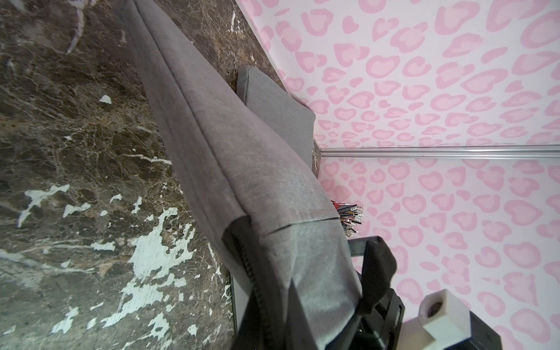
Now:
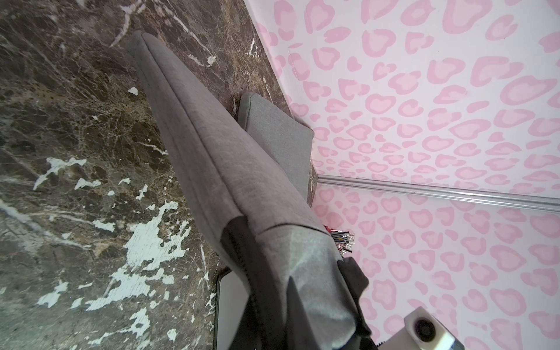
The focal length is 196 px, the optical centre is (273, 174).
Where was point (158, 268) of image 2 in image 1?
[168, 274]
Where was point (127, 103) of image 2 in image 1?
[101, 115]
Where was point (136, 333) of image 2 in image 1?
[157, 337]
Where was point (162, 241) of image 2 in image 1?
[167, 248]
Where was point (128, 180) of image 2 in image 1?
[119, 196]
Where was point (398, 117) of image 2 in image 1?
[403, 79]
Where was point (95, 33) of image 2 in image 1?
[45, 40]
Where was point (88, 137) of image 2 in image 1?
[66, 161]
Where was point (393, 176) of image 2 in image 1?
[400, 141]
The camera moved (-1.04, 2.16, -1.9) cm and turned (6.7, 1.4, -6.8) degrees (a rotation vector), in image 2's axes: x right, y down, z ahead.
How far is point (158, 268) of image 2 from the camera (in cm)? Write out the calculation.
Match in image 1: (168, 274)
Lens distortion: small, but non-square pixels can throw off triangulation
Depth by eye ≈ 28.2 cm
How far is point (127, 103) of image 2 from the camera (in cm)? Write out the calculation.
Match in image 1: (101, 115)
Lens distortion: small
Corrected for the turn = (101, 115) rotated by (-6.7, -1.4, 6.8) degrees = (105, 119)
Shift in x = 105 - 127 = -22 px
Pixels from centre = 105 - 273 = -168 px
Depth = (focal length · move right - pixels from centre · move ahead) / shift = (196 · (-1.04) - (-168) · (-1.9)) / (-22) = (-203.84 - 319.2) / (-22) = -523.04 / (-22) = 23.8 cm
